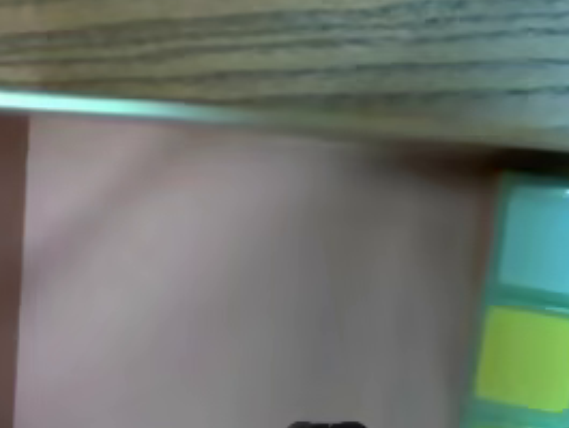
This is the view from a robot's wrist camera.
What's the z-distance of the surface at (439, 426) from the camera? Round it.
17 centimeters.

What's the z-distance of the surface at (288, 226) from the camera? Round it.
17 centimeters.

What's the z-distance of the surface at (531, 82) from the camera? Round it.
16 centimeters.

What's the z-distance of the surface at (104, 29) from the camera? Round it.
18 centimeters.

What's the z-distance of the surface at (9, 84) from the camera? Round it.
19 centimeters.

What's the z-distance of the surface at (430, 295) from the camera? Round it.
17 centimeters.

